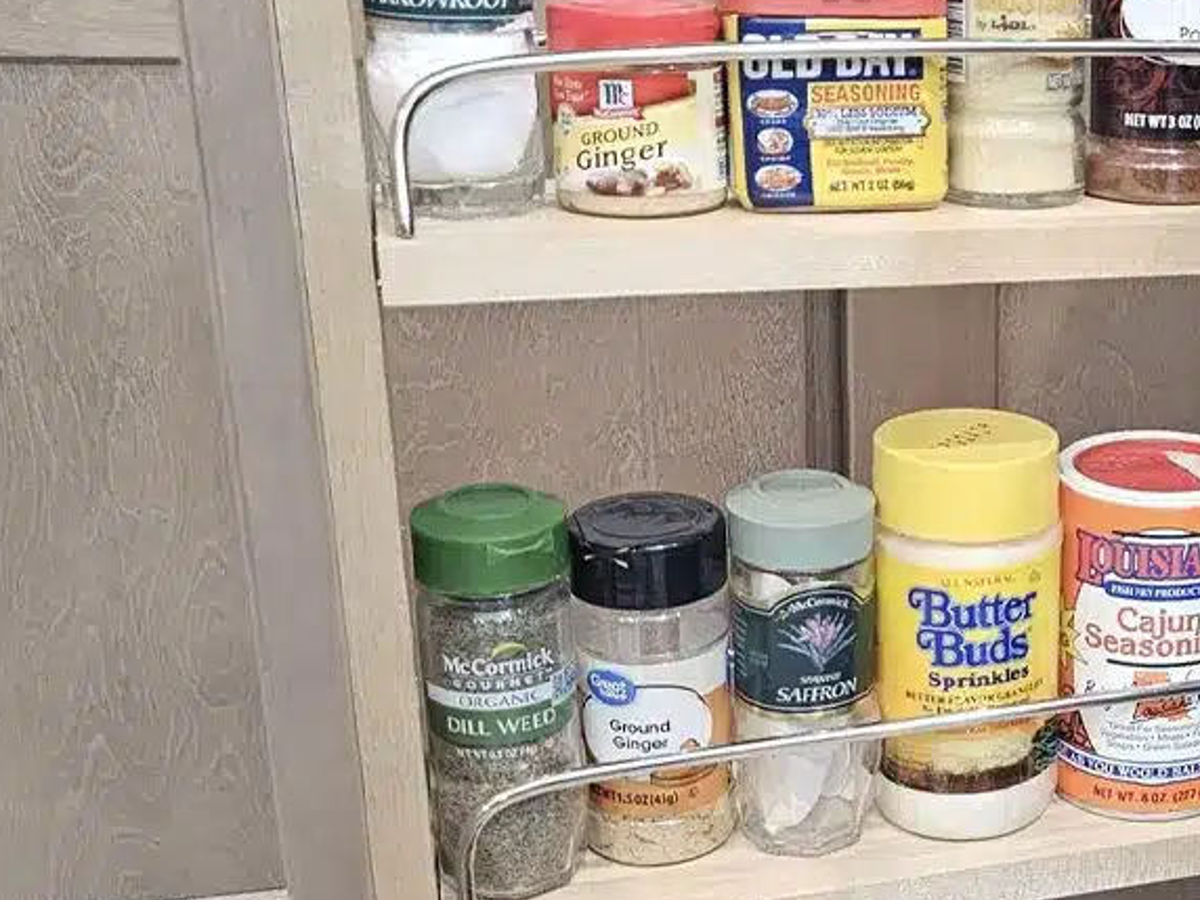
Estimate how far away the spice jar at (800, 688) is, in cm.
75.4
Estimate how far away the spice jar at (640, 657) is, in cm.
74.0
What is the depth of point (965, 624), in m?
0.76
